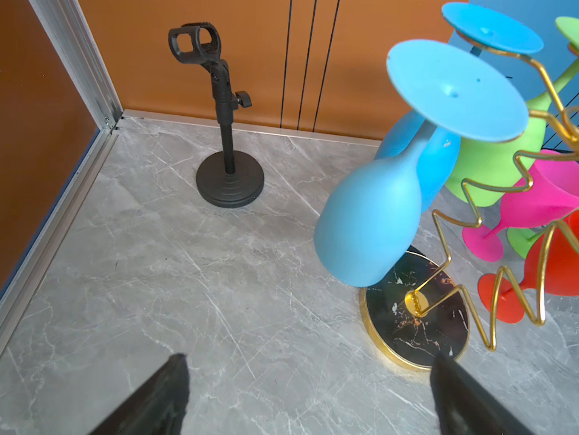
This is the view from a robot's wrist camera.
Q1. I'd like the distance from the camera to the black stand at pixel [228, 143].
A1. It's roughly 41.2 cm from the lens.

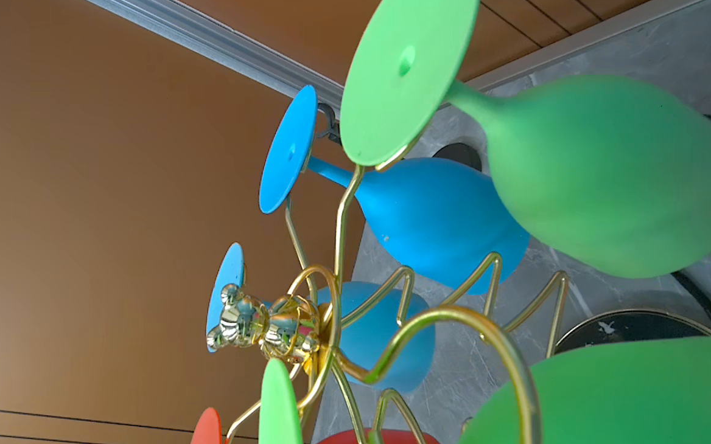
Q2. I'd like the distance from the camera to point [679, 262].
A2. It's roughly 21.2 cm from the lens.

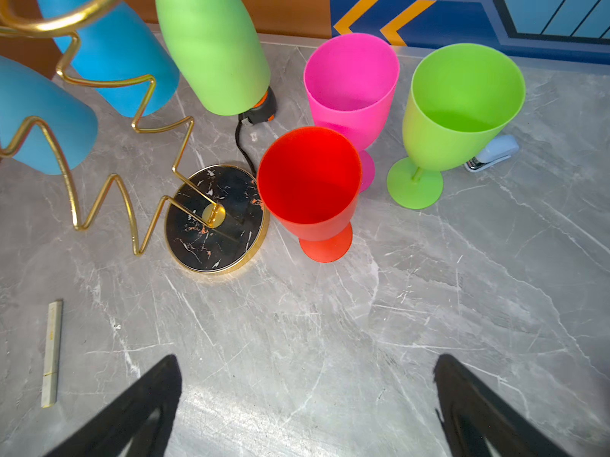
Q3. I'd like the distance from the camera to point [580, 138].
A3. It's roughly 33.5 cm from the lens.

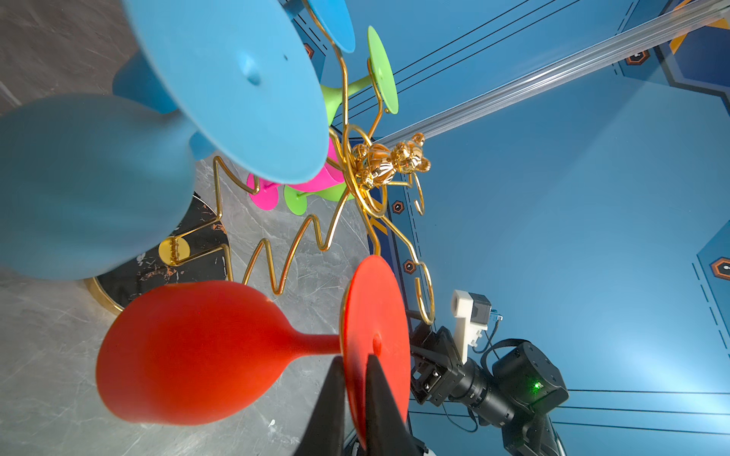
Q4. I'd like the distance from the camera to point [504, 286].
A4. It's roughly 73.0 cm from the lens.

